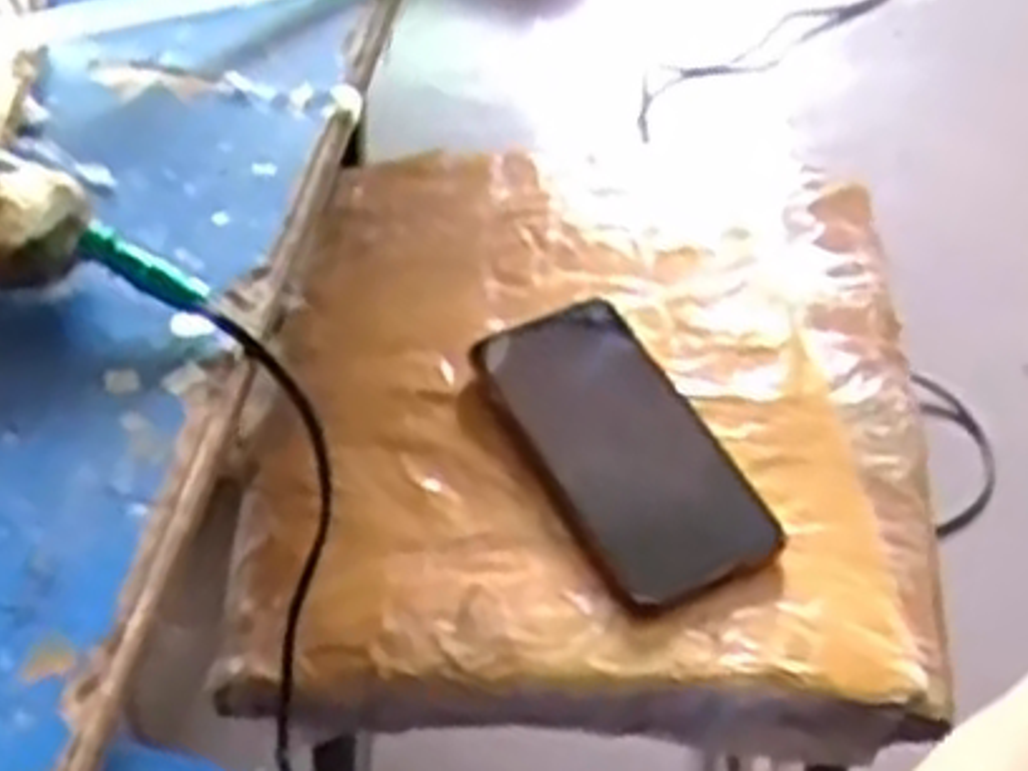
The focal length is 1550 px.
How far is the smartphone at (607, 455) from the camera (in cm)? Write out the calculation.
Edge pixels: (524, 322), (718, 584)
Physical size parallel to the image plane: about 15.3 cm
Size in the image = sqrt((718 - 524)^2 + (584 - 322)^2) = 326 px
Depth = focal length * physical size / size in the image = 1550 * 15.3 / 326 = 72.7 cm
